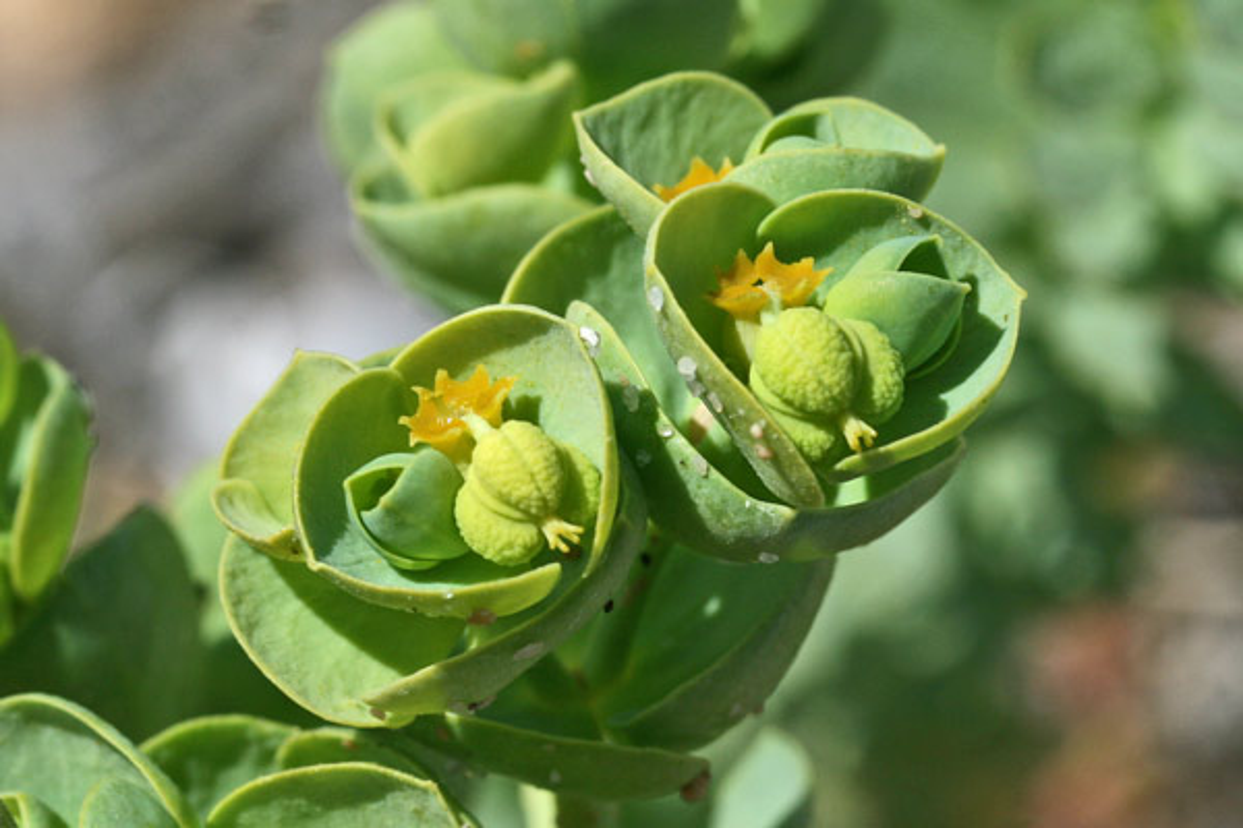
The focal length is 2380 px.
Question: Based on this photo, what's the distance between the spot at pixel [498, 394] and the green seed capsule at [827, 379]? Reply in plain English.
Answer: As the crow flies, the spot at pixel [498, 394] to the green seed capsule at [827, 379] is 11 mm.

Question: If I'm looking through this camera, how far away is the oval green leaf at [560, 758]? Reply in plain English.
Answer: The distance between the lens and the oval green leaf at [560, 758] is 86 mm.

Question: please estimate depth for the green seed capsule at [827, 379]
Reply in plain English.
Answer: The camera is separated from the green seed capsule at [827, 379] by 77 mm.

Question: So how far away from us is the round green ovary at [523, 495] in this picture? Reply in plain English.
Answer: The round green ovary at [523, 495] appears at a camera distance of 77 mm.

Question: I want to know how far the yellow nectar gland at [765, 284] is from the camera. Reply in plain English.
Answer: The picture puts the yellow nectar gland at [765, 284] at a depth of 80 mm.

Question: how far away is the yellow nectar gland at [765, 284] from the oval green leaf at [560, 758]
Reply in plain English.
Answer: The distance from the oval green leaf at [560, 758] to the yellow nectar gland at [765, 284] is 19 mm.

